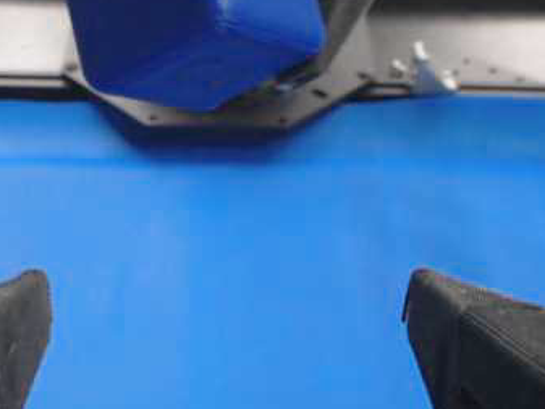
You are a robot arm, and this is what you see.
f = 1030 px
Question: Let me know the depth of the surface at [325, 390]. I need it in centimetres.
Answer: 49.4 centimetres

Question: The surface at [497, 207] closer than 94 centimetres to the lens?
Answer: yep

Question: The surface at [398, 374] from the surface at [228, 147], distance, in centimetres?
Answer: 19.1 centimetres

